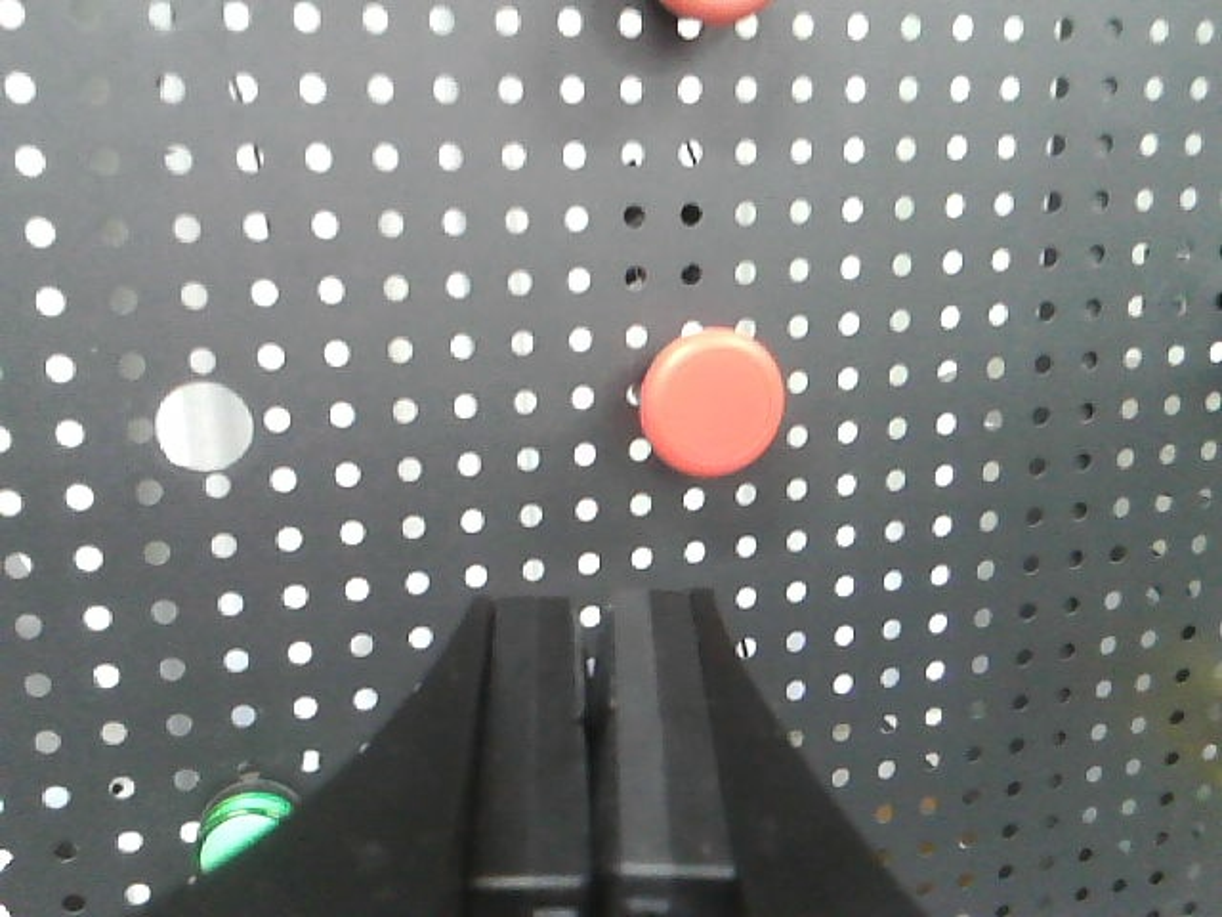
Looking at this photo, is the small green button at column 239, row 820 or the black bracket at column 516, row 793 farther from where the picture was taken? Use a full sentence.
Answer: As for the small green button at column 239, row 820 and the black bracket at column 516, row 793, the farther away is the small green button.
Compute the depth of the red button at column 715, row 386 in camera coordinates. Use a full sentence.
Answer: The red button at column 715, row 386 appears at a camera distance of 247 mm.
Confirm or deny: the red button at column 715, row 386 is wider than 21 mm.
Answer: Yes.
